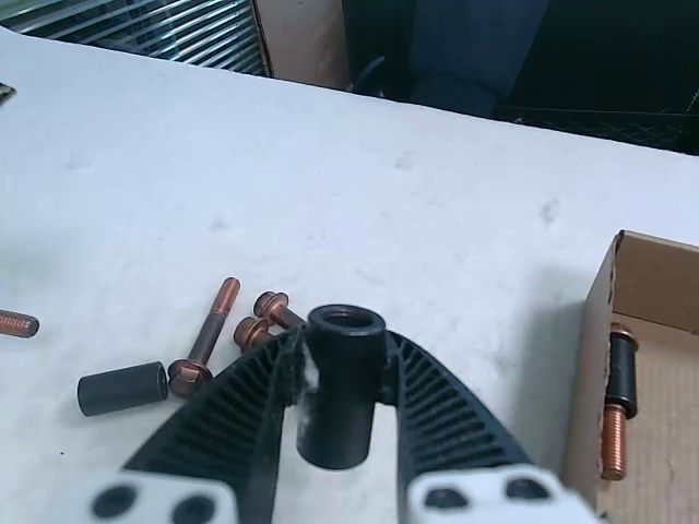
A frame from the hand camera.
The box wall at [597, 328] — depth? (Unit: inches) 8.8
Distance between the box wall at [597, 328] and the black sleeve at [340, 381] please
(Unit: inches) 5.9
For this image, is the camera closer to the black sleeve at [340, 381] or not, when compared with pixel [164, 280]? (yes/no) Yes
